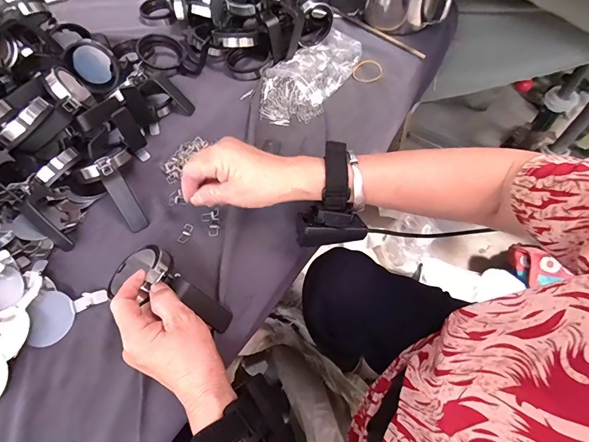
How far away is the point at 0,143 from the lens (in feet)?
1.337

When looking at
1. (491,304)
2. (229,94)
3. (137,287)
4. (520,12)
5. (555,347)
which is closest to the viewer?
(555,347)

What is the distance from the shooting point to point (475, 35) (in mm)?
720

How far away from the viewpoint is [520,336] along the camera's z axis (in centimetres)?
25.0

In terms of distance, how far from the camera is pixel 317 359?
0.659 m

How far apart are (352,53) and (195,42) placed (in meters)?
0.256

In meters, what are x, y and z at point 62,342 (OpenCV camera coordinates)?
(-0.241, 0.126, 0.381)

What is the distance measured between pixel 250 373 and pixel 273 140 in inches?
20.33

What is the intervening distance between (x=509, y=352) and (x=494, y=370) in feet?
0.056

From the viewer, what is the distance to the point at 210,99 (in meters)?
0.568

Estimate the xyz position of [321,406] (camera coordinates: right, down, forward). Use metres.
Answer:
(0.045, 0.312, 0.617)

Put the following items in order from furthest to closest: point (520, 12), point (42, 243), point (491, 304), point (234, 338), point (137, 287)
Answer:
point (520, 12)
point (42, 243)
point (234, 338)
point (137, 287)
point (491, 304)

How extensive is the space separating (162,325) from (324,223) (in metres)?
0.175

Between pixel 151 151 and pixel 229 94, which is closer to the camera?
pixel 151 151

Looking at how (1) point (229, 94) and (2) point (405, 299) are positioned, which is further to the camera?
(1) point (229, 94)

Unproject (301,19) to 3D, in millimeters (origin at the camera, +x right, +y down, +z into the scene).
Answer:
(10, -304, 553)

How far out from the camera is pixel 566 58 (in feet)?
2.228

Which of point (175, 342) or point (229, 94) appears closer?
point (175, 342)

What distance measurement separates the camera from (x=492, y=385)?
231 millimetres

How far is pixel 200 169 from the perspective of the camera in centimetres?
35.7

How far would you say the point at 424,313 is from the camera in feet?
1.633

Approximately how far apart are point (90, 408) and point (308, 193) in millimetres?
290

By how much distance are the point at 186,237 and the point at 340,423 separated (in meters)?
0.452
